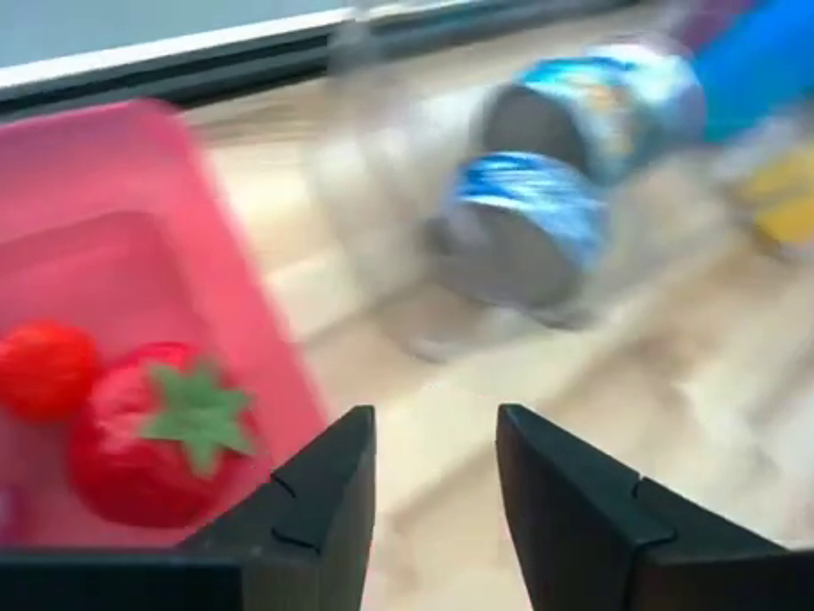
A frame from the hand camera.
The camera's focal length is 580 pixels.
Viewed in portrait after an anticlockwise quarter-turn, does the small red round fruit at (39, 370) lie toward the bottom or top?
bottom
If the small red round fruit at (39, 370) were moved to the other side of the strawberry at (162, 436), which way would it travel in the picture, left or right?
right
